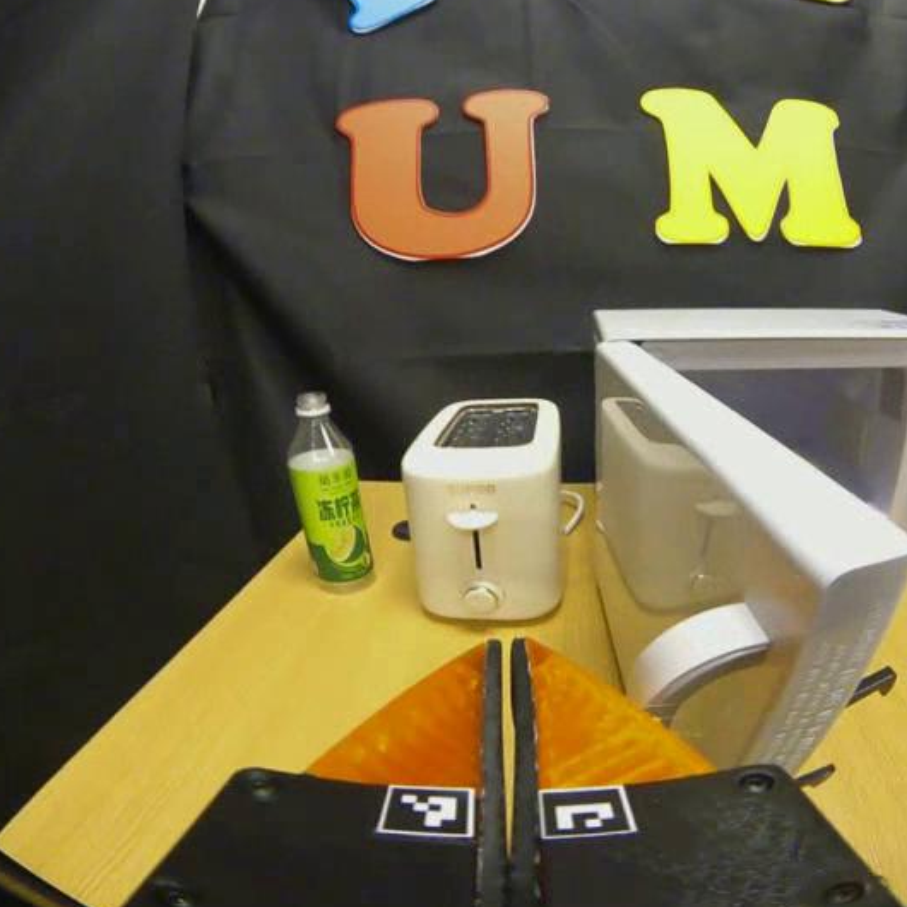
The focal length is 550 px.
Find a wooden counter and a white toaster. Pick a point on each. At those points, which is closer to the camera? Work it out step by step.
Wooden counter: pixel (235, 705), depth ≈ 29.8 cm
White toaster: pixel (481, 507), depth ≈ 38.4 cm
Compare the depths: 29.8 < 38.4
Closer to the camera: wooden counter
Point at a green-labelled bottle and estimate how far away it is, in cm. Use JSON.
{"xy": [327, 495], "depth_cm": 43.6}
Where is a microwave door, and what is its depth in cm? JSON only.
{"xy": [782, 551], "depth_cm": 11.5}
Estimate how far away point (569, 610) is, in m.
0.426
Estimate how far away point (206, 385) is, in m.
0.712
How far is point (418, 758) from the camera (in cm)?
8.3
